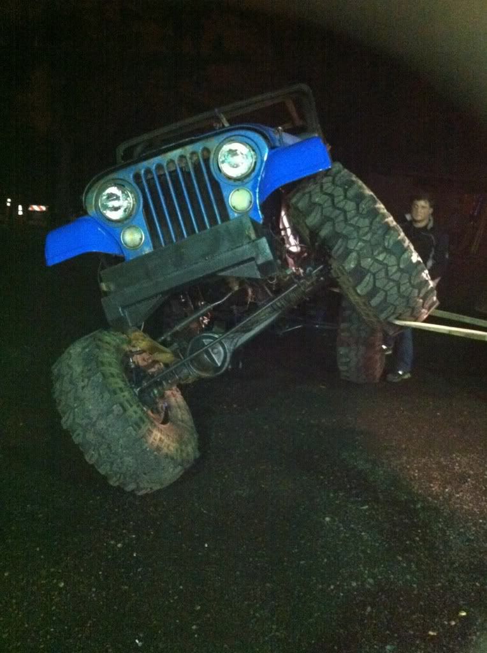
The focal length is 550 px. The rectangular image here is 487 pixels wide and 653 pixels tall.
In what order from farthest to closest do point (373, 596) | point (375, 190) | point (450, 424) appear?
1. point (375, 190)
2. point (450, 424)
3. point (373, 596)

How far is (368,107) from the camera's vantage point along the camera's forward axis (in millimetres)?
11258

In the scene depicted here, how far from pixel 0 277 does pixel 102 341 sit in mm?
5544

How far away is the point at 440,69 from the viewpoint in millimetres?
3863

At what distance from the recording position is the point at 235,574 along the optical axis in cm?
260

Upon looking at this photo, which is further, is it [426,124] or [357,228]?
[426,124]

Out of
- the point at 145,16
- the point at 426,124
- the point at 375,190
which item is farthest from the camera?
the point at 375,190

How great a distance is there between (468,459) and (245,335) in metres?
1.75

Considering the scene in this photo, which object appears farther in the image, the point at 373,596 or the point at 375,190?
the point at 375,190

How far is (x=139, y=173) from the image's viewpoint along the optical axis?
3.16m

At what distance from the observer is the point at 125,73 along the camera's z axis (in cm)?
1006

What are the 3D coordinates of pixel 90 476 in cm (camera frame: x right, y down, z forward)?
(-94, 92, 339)

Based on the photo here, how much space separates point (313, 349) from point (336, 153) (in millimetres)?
8113

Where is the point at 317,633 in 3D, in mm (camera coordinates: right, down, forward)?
(307, 1267, 2277)

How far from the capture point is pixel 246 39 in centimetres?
891

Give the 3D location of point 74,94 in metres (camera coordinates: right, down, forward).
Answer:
(-3.30, -4.55, 10.80)

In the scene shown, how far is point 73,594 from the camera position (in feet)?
8.04

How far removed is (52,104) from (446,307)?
880 centimetres

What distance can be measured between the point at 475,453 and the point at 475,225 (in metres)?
12.3

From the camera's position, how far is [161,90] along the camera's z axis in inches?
406

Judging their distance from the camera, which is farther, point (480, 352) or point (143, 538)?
point (480, 352)

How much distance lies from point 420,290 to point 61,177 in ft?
39.9

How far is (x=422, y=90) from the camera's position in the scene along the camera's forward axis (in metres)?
7.83
